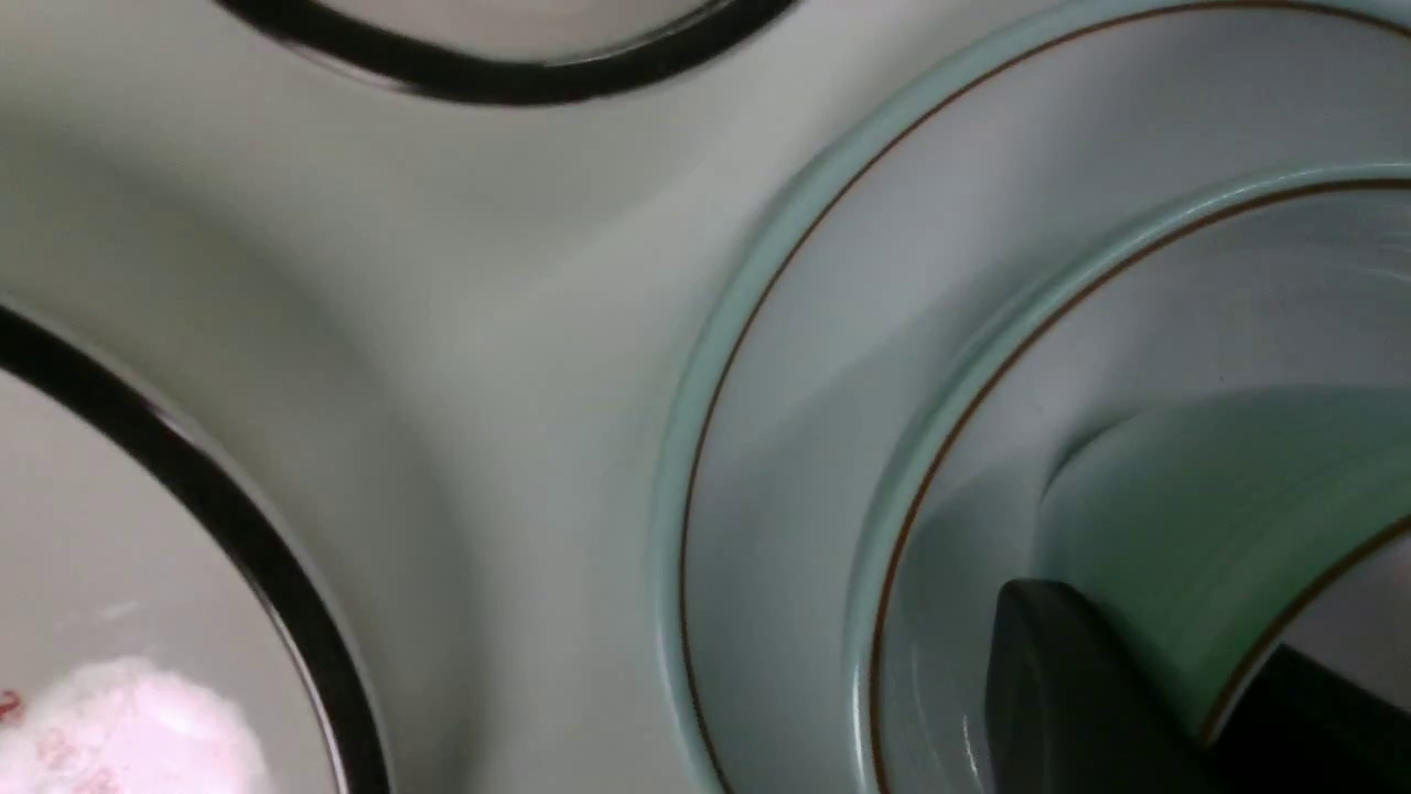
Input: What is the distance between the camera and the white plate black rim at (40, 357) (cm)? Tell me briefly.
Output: Approximately 13.0 centimetres.
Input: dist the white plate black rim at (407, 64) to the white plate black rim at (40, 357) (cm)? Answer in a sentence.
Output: That's roughly 6.4 centimetres.
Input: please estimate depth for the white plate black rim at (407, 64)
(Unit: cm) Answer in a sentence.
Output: It's about 14.9 centimetres away.
